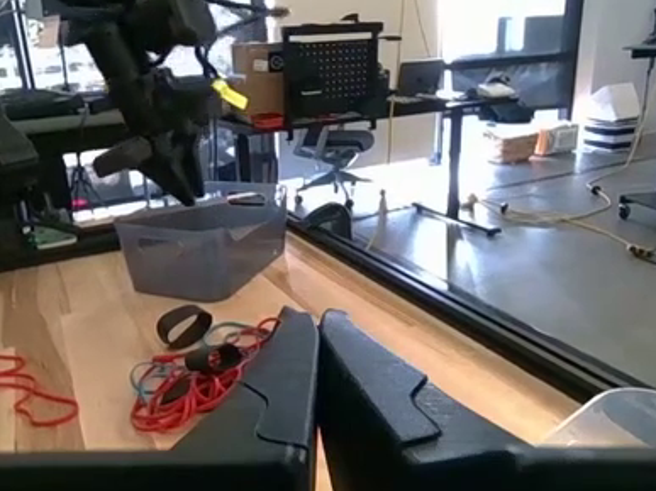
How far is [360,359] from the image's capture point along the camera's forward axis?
82 mm

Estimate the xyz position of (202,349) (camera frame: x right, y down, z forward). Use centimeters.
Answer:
(-9.7, 8.0, 41.6)

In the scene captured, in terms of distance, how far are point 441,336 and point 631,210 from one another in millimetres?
3650

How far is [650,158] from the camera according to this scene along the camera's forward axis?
15.962 feet

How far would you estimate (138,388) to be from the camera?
0.410 meters

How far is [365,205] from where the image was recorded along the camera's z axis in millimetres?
3680

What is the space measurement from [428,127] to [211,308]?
12.395 feet

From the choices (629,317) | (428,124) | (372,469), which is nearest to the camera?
(372,469)

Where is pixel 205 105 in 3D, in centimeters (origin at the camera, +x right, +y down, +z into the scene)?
(-12.3, -14.0, 53.9)

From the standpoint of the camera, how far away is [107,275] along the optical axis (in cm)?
63.6

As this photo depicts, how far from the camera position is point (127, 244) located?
56.7 cm

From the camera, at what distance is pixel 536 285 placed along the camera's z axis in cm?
268.3

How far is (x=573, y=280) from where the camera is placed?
8.979ft

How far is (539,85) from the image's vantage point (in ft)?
16.723

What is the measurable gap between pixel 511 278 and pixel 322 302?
93.16 inches

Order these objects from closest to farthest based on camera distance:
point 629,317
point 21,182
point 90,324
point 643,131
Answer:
1. point 90,324
2. point 21,182
3. point 629,317
4. point 643,131

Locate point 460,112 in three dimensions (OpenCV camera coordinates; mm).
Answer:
(742, -761, 3235)

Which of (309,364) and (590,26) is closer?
(309,364)

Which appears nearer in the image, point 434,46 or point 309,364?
point 309,364

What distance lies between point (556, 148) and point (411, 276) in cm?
501.5

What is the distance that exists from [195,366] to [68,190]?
69.2 cm

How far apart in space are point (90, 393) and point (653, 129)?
601.2 cm

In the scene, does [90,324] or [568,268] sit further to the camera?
[568,268]
